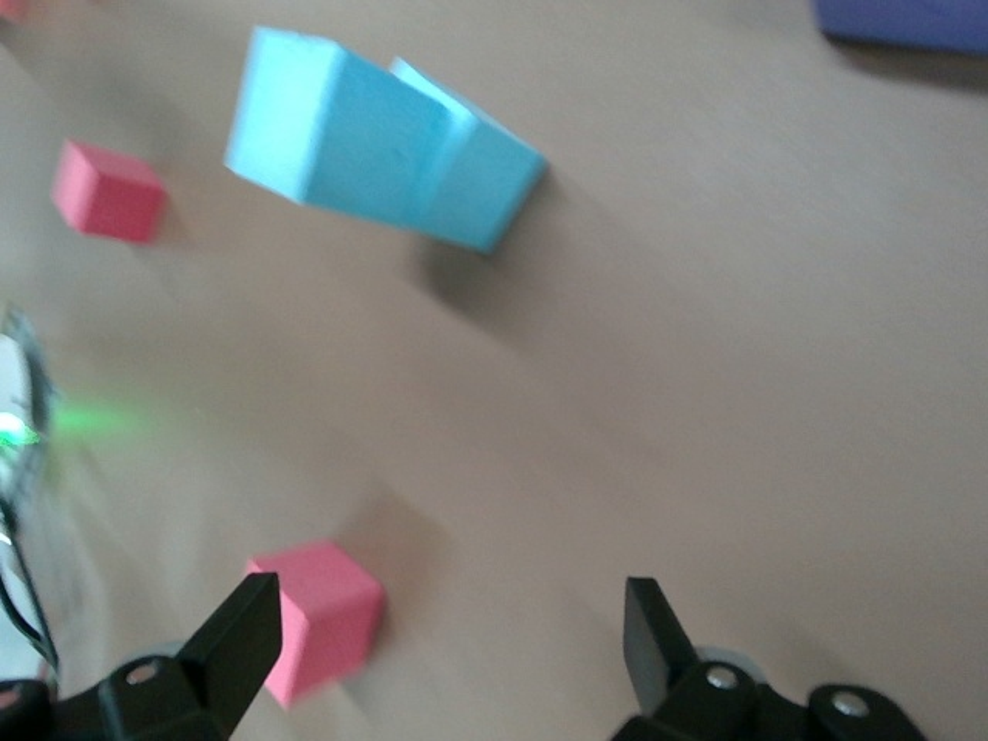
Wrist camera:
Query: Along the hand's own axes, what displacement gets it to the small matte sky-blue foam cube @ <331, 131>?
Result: left 2.1 inches, up 5.7 inches and forward 3.4 inches
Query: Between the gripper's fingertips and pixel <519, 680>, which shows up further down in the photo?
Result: pixel <519, 680>
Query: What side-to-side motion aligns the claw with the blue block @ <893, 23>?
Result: right 6.0 inches
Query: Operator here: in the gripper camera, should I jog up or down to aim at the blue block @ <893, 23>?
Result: up
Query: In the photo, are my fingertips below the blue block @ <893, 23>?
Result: yes
